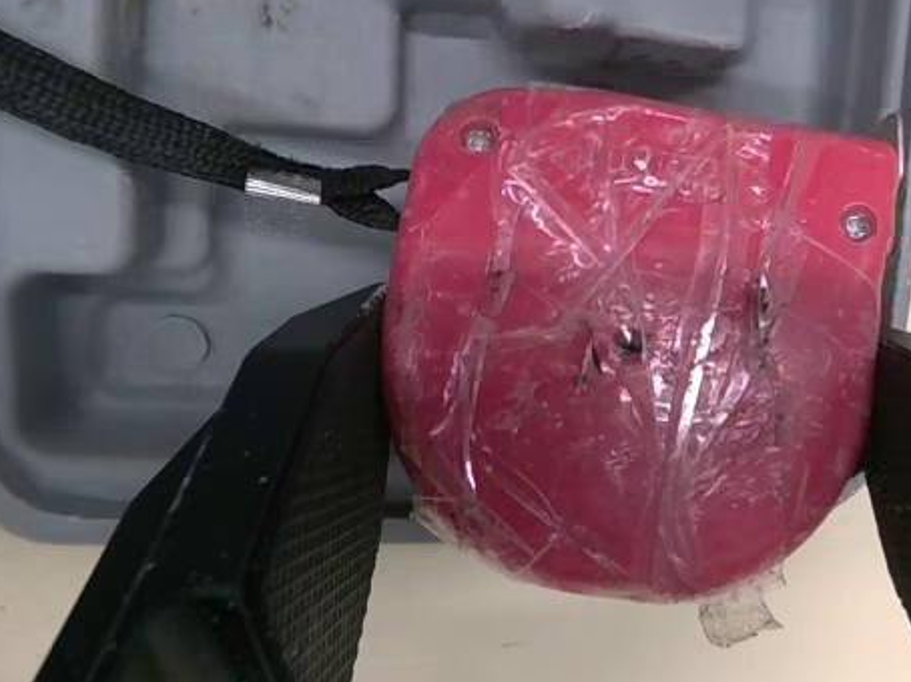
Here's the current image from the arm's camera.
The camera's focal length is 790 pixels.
Tell me the distance from the viewpoint to the red tape measure. Give it in cm. Reply in plain English.
The distance from the camera to the red tape measure is 8.4cm.

How wide is the red tape measure where the fingers would close on it? Give it in cm. Reply in plain English.
The red tape measure has a width of 5.5cm.

